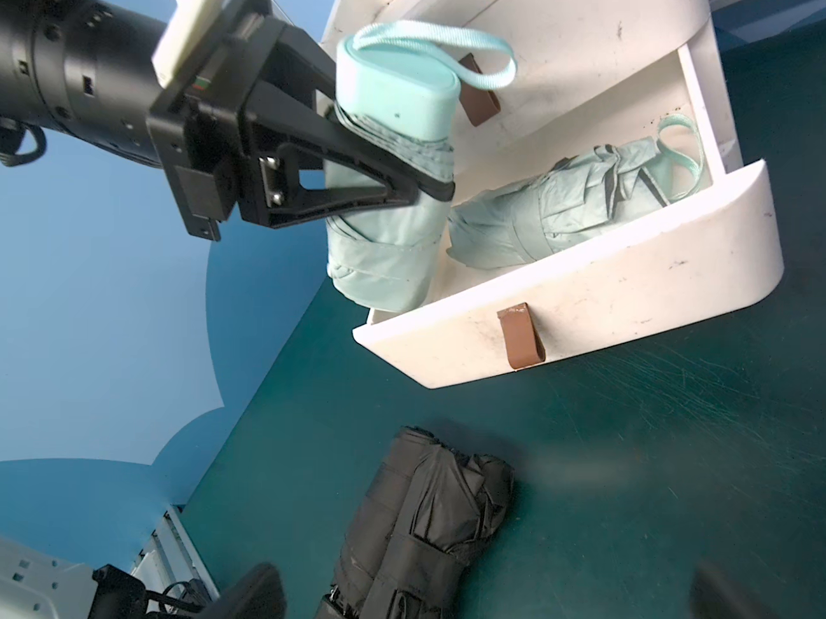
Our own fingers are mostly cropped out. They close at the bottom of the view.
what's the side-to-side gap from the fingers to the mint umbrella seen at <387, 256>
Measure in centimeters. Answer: Roughly 5.9 centimeters left for the mint umbrella seen at <387, 256>.
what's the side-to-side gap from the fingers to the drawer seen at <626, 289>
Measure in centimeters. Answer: Roughly 8.5 centimeters right for the drawer seen at <626, 289>.
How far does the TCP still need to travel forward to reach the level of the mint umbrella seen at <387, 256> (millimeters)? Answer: 208 millimeters along the approach axis.
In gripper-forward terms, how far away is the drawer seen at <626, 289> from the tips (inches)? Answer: 6.9 inches forward.
